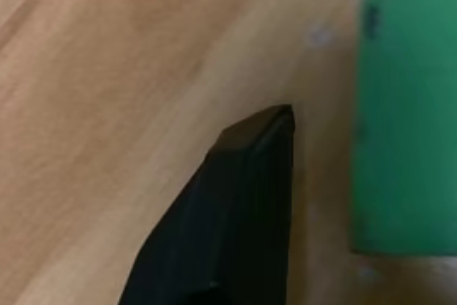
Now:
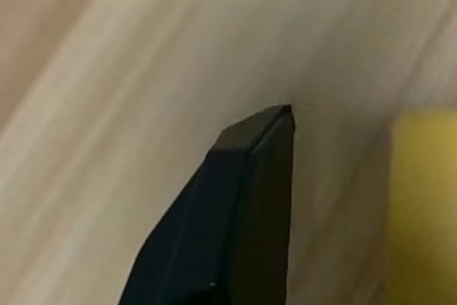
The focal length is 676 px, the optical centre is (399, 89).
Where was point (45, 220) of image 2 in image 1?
out of view
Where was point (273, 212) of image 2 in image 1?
on the gripper
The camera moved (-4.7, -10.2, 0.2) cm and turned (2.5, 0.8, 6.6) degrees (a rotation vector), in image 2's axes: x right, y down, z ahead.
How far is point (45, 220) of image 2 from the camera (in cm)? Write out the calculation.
Match in image 1: out of view, so can't triangulate
Estimated depth ≈ 16.0 cm
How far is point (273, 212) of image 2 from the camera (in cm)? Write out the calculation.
Match in image 1: it moves with the camera, so can't triangulate
Estimated depth ≈ 10.8 cm
